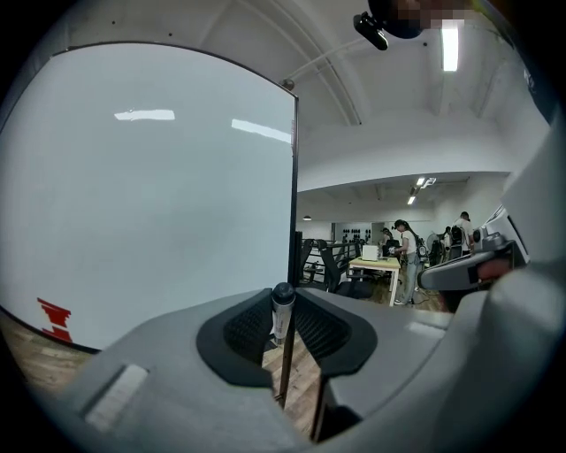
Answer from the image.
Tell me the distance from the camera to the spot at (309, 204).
14.4 feet
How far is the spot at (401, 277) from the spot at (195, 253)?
14.8 feet
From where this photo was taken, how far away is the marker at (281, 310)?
0.3 feet
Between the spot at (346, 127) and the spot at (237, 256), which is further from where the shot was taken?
the spot at (346, 127)
